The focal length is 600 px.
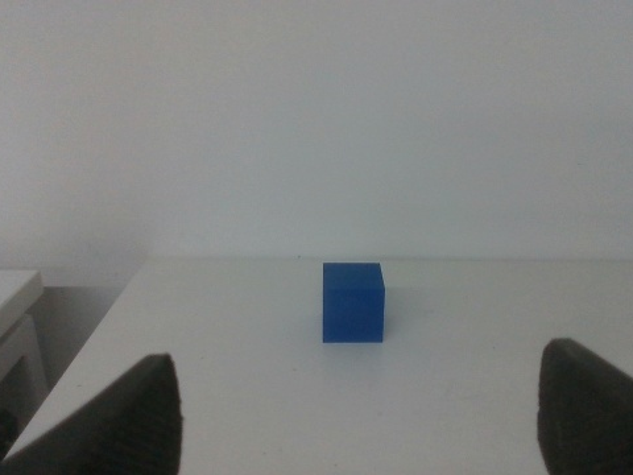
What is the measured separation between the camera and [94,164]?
631 mm

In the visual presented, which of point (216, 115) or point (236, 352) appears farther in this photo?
point (216, 115)

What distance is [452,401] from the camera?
421 millimetres

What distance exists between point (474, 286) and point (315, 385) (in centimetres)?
22.0

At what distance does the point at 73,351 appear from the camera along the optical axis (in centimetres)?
72.3

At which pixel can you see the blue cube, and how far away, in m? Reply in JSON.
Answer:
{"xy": [355, 302], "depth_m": 0.476}

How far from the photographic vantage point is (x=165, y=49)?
1.906ft

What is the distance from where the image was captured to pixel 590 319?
20.45 inches

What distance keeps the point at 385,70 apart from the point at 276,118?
0.12m

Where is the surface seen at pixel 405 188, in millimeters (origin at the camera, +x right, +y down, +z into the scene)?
(93, -52, 618)

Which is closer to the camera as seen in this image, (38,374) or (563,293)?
(563,293)

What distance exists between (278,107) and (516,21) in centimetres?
23.9

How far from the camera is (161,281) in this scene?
0.62m

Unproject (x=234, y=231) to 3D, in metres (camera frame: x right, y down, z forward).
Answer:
(-0.089, -0.006, 0.651)

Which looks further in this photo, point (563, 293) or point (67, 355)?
point (67, 355)

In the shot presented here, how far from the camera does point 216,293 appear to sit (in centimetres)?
59.1

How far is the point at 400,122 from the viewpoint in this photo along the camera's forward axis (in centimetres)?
59.2

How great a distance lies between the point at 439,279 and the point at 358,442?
0.841ft
